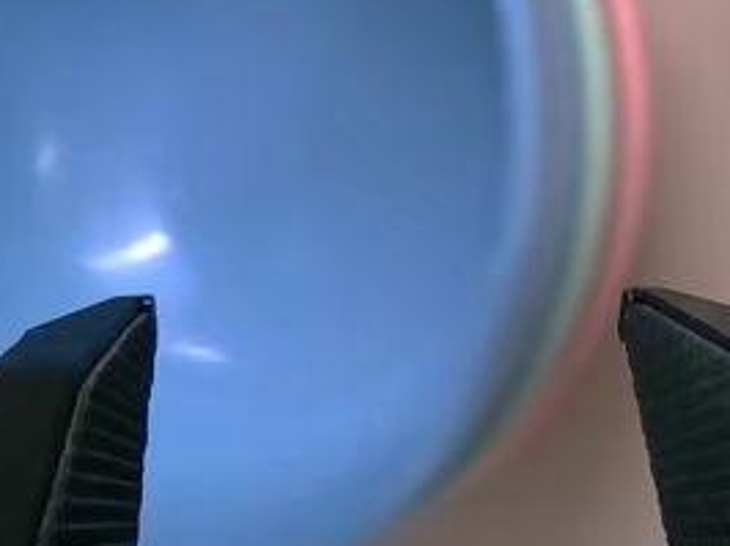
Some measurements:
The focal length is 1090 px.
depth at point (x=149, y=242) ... 8.7 in.
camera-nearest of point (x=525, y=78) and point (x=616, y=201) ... Point (x=525, y=78).
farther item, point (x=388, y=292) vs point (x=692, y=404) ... Point (x=388, y=292).
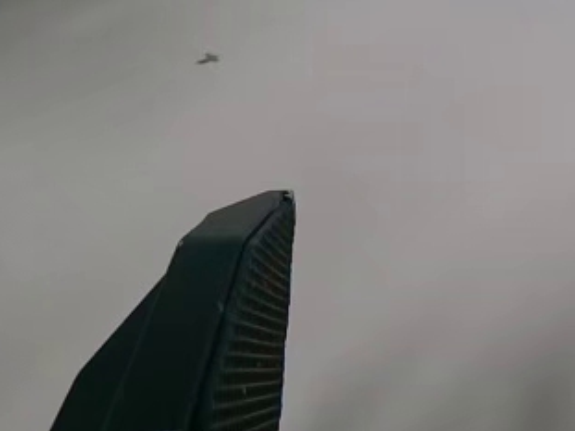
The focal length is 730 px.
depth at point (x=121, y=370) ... 2.7 in.
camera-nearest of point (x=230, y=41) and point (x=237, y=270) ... Point (x=237, y=270).
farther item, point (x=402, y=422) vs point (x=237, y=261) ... Point (x=402, y=422).
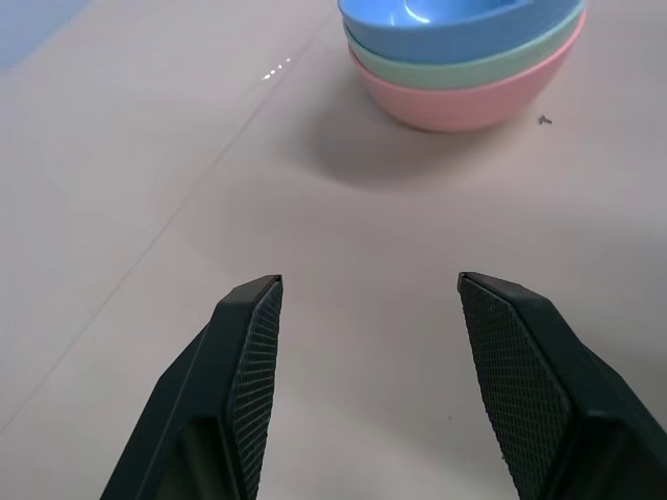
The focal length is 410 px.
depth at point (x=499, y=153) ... 9.6 in.
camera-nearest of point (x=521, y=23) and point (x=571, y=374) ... Point (x=571, y=374).
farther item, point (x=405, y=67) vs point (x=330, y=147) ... Point (x=330, y=147).
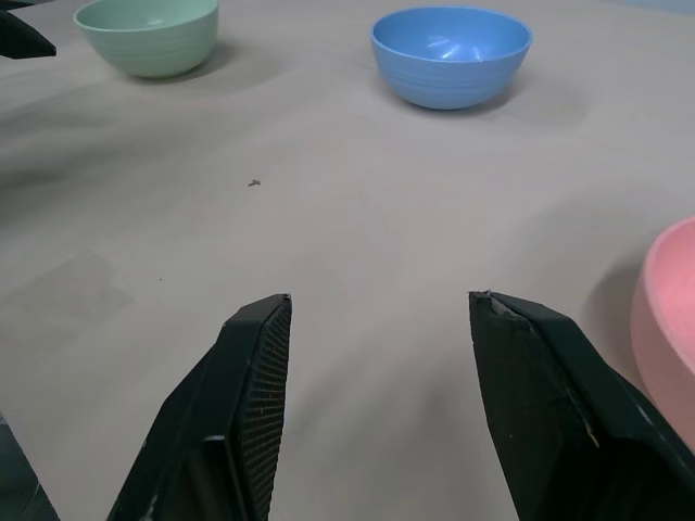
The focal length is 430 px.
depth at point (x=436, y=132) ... 13.2 in.
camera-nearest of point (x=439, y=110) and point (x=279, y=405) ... Point (x=279, y=405).
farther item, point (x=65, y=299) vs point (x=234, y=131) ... Point (x=234, y=131).
